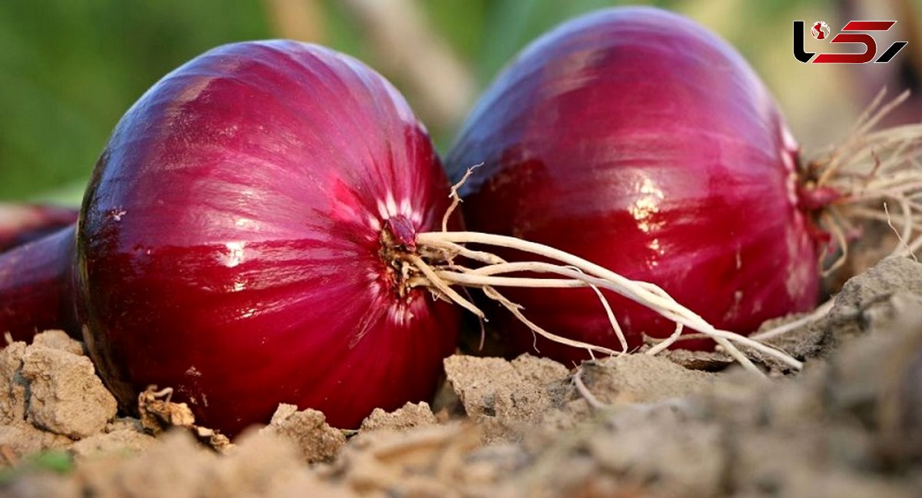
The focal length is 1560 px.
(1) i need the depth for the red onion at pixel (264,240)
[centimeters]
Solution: Its depth is about 30.2 cm.
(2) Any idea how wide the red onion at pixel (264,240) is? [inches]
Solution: My estimate is 2.9 in.
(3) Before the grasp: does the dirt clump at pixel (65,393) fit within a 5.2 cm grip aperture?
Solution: Yes.
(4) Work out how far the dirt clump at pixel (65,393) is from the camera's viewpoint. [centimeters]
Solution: It's 31.4 cm away.
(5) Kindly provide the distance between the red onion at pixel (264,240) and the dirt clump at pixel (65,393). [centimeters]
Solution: It comes to 5.3 cm.
